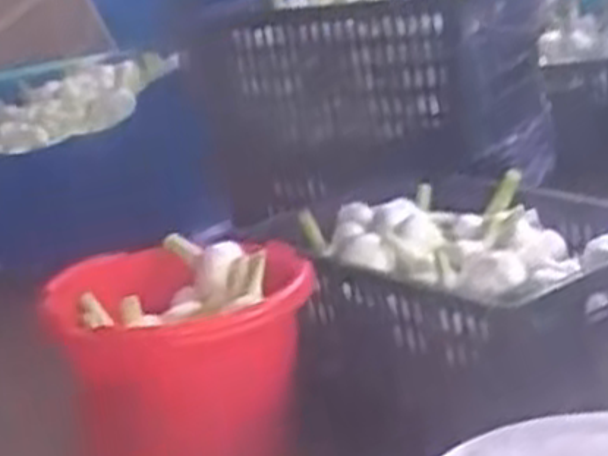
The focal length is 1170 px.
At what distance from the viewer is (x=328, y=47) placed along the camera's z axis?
1.502 m

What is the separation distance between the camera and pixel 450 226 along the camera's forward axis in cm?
132.0

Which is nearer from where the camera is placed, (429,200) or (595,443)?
(595,443)

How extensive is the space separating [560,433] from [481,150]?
0.784 metres

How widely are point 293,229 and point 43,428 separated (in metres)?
0.395

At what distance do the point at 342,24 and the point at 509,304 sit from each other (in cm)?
48.6

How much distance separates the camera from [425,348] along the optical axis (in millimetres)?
1201

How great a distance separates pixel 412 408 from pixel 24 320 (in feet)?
1.504

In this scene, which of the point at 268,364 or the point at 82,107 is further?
the point at 82,107

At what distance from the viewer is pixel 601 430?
2.564ft

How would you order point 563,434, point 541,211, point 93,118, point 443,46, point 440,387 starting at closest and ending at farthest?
point 563,434
point 440,387
point 541,211
point 443,46
point 93,118

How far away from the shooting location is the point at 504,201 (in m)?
1.342

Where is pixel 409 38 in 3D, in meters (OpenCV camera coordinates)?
(0.127, -0.229, 1.443)

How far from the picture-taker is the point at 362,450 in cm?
124.5

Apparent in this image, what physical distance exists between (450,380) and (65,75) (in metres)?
0.993

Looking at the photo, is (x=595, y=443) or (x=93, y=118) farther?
(x=93, y=118)

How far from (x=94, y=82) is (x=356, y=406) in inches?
36.05

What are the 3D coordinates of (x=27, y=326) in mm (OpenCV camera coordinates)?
(-322, 115, 1346)

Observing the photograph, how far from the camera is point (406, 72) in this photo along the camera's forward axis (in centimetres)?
148.6

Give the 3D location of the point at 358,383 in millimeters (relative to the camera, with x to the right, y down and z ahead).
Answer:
(56, 163, 1245)

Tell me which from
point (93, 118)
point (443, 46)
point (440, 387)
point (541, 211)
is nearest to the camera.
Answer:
point (440, 387)

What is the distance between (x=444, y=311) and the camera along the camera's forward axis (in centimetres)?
116.0

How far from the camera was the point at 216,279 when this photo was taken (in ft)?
4.089
